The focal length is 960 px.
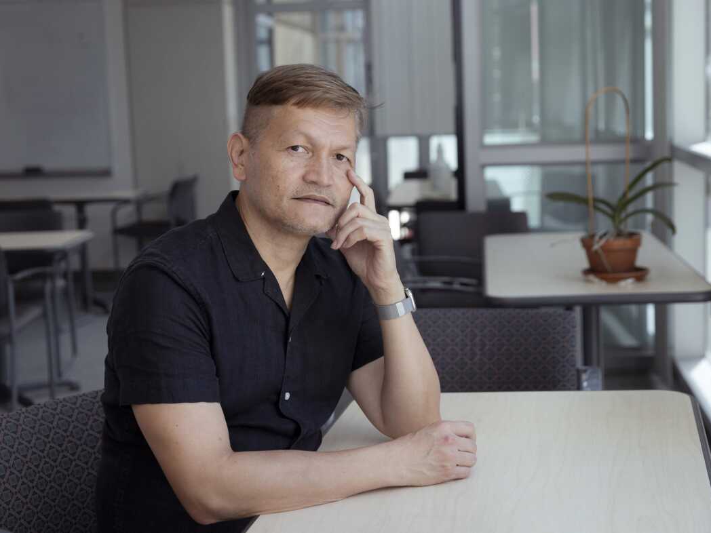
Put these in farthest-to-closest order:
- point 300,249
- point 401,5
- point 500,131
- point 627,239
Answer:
1. point 401,5
2. point 500,131
3. point 627,239
4. point 300,249

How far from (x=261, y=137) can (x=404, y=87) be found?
247 inches

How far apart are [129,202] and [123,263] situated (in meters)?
1.14

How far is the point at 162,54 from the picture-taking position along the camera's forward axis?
8242mm

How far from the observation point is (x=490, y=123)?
4.44 metres

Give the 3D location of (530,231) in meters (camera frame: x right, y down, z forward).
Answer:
(0.82, -0.16, 4.49)

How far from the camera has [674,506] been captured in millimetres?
1241

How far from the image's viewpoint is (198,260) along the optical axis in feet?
4.71

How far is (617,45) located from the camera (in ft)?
14.1

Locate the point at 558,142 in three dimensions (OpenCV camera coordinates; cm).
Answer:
(92, -56, 438)

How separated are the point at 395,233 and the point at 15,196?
3402mm

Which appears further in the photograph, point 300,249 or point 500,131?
point 500,131

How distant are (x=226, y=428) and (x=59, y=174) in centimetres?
746

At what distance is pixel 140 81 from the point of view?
27.2 ft

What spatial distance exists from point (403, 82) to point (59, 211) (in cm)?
344

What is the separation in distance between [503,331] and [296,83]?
90cm

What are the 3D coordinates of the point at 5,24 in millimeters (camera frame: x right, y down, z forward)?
(-2985, -2070, 8181)

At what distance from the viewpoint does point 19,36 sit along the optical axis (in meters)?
8.20

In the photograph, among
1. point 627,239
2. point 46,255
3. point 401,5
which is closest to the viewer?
point 627,239

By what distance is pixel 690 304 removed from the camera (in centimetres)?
411

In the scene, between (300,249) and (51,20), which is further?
(51,20)

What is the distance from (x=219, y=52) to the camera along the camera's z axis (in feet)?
27.0

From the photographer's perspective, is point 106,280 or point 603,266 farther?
point 106,280
